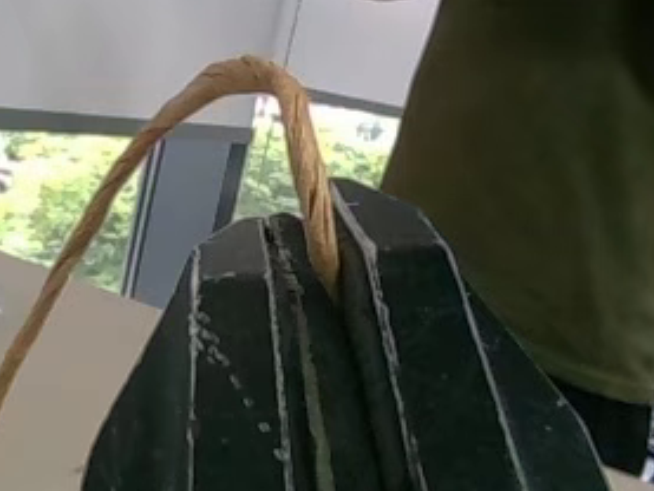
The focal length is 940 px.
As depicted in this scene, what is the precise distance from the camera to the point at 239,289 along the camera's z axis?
73mm

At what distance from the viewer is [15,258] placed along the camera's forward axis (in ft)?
2.715

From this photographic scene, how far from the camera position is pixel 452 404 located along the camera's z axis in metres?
0.065

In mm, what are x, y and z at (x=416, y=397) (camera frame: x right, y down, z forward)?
(6, 10, 64)

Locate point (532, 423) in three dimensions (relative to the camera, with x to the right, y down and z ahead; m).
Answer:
(0.014, 0.012, 0.066)

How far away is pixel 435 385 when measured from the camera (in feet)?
0.215

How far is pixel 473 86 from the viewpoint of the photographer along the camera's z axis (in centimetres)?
95.5

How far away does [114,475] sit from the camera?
0.063 meters

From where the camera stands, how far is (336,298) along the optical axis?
0.252 ft

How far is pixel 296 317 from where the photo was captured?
7.3cm

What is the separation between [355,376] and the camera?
0.229 feet

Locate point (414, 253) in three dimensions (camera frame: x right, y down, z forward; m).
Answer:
(0.007, 0.001, 0.076)
